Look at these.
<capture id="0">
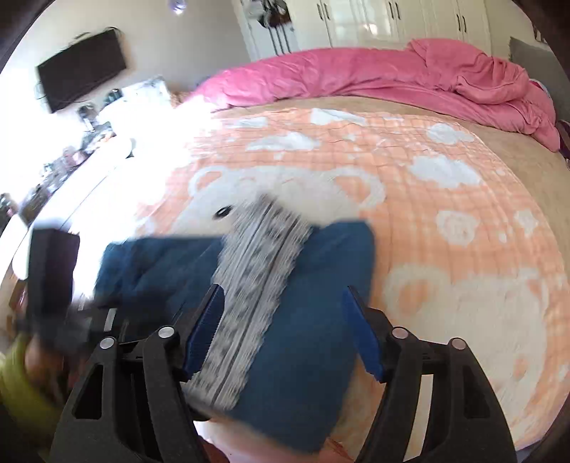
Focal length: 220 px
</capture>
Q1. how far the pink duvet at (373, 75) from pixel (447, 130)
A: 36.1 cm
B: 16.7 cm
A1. A: 36.1 cm

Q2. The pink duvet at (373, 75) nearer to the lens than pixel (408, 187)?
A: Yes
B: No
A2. B: No

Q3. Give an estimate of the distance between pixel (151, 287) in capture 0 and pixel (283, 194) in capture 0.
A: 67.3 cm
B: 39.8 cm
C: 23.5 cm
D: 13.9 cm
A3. C: 23.5 cm

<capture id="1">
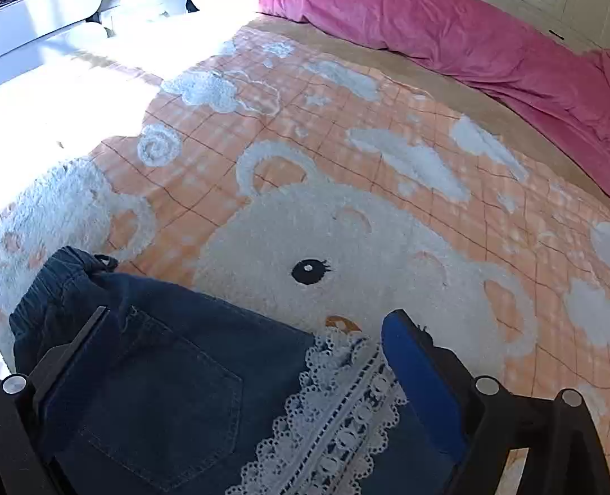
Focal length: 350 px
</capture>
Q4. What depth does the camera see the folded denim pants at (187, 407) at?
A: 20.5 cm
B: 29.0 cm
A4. A: 20.5 cm

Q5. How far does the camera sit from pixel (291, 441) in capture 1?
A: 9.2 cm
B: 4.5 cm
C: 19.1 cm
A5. C: 19.1 cm

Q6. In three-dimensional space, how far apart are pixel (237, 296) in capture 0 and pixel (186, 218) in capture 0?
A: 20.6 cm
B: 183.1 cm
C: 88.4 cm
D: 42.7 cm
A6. A: 20.6 cm

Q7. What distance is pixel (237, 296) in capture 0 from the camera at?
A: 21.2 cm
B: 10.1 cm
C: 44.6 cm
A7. A: 21.2 cm

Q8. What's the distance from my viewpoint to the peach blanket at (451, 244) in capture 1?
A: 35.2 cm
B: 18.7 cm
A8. A: 35.2 cm

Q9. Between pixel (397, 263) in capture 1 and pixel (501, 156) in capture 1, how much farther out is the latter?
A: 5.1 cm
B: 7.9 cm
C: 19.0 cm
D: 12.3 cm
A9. D: 12.3 cm

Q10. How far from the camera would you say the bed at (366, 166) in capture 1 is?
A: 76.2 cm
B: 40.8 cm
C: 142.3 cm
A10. B: 40.8 cm

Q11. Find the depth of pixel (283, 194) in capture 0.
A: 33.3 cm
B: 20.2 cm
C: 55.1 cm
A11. A: 33.3 cm

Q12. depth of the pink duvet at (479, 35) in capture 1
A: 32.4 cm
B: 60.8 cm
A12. B: 60.8 cm

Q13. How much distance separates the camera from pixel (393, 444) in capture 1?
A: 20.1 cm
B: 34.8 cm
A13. A: 20.1 cm

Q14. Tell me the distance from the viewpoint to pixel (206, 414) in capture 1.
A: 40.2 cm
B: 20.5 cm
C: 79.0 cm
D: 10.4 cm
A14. B: 20.5 cm

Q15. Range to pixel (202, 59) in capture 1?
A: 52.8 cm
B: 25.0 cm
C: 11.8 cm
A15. A: 52.8 cm

